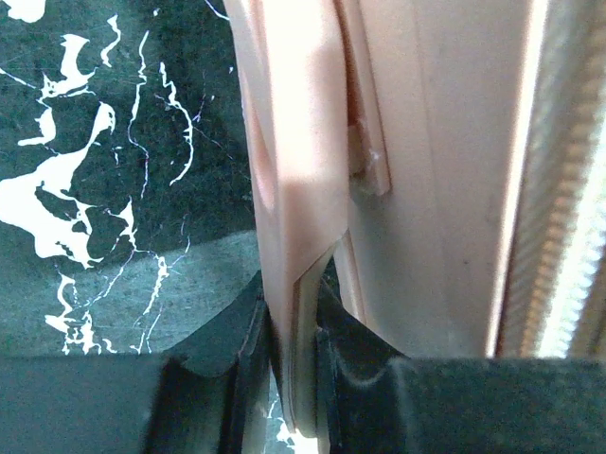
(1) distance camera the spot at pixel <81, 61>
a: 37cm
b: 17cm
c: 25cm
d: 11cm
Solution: d: 11cm
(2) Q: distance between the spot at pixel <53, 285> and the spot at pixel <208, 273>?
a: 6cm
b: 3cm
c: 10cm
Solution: a: 6cm
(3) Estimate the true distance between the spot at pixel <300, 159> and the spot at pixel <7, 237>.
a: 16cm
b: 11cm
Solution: b: 11cm
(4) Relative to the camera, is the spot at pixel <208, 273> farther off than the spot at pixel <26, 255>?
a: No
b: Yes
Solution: b: Yes
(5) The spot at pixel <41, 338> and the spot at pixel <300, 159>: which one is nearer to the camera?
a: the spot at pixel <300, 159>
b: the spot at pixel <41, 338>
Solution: a: the spot at pixel <300, 159>
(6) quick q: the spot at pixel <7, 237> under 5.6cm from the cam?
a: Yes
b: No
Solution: b: No
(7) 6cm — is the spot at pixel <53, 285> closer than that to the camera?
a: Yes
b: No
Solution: b: No
